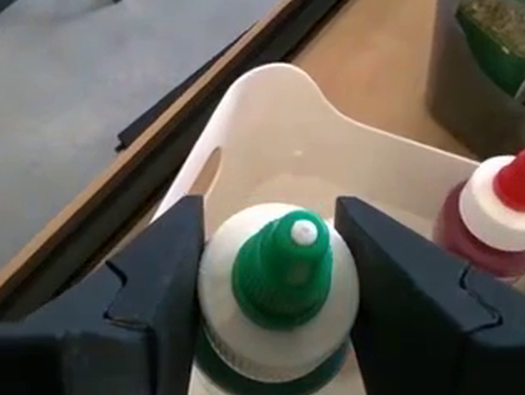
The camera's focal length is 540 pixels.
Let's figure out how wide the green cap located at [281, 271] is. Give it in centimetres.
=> about 1.5 cm
